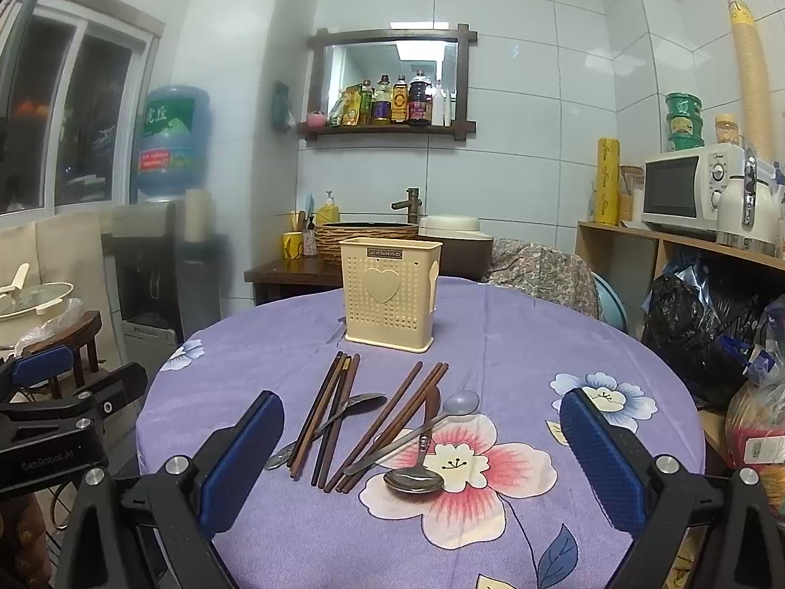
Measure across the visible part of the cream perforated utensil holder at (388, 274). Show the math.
True size ≈ 13.5 cm
Edges: (344, 290), (434, 297)
Size in pixels = √((434 − 344)² + (297 − 290)²) = 90 px
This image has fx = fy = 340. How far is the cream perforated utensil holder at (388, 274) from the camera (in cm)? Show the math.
Depth = focal length × true size ÷ size in pixels = 340 × 13.5 ÷ 90 = 51.0 cm
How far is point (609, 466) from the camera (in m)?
0.071
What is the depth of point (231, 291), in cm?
114.0
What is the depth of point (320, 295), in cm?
74.9
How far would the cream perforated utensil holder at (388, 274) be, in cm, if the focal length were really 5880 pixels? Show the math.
Depth = focal length × true size ÷ size in pixels = 5880 × 13.5 ÷ 90 = 882.0 cm
